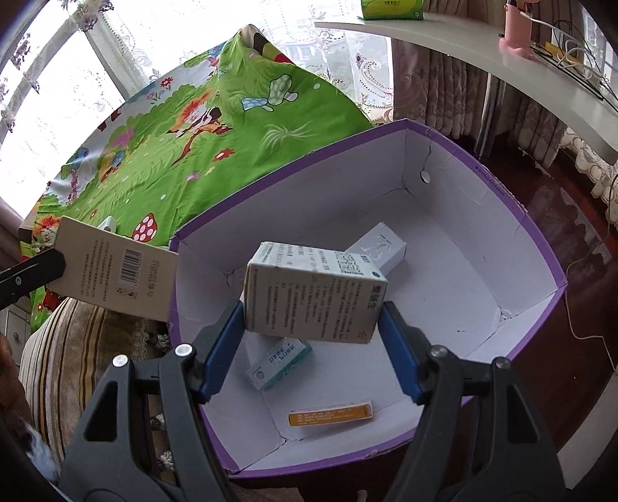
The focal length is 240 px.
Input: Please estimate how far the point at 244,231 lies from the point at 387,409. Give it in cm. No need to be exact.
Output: about 25cm
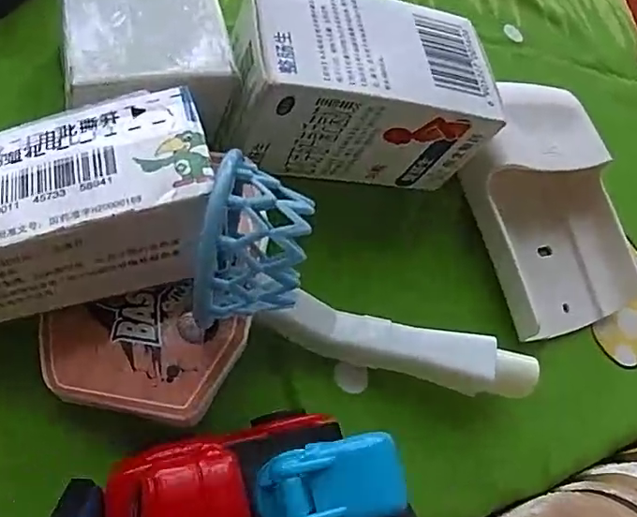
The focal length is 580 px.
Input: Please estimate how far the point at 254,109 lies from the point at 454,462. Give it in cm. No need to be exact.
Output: about 11cm
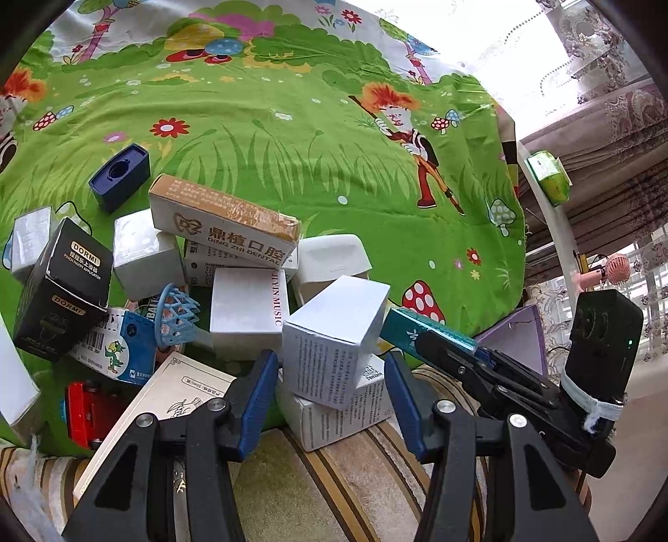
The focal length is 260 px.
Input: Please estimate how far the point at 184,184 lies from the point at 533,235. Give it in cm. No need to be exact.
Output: about 146cm
